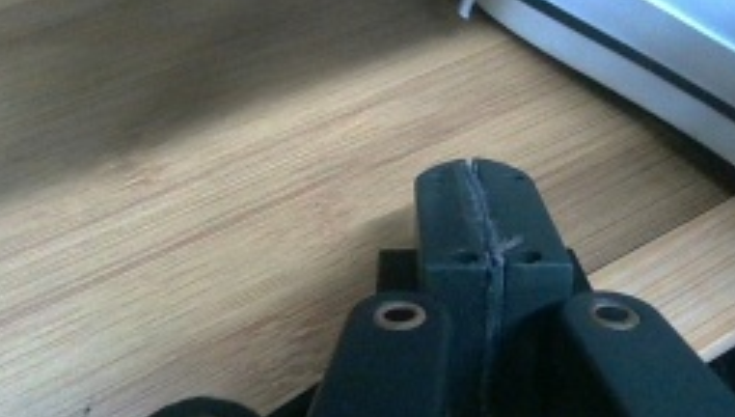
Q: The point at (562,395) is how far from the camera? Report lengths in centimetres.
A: That's 6.9 centimetres.
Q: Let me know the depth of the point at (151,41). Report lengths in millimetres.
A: It's about 161 millimetres away.
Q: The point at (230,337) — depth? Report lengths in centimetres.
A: Somewhere near 11.0 centimetres.
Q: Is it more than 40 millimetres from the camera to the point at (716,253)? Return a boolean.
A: True
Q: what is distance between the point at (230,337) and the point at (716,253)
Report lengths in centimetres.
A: It's about 8.4 centimetres.
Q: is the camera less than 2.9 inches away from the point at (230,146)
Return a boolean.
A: False
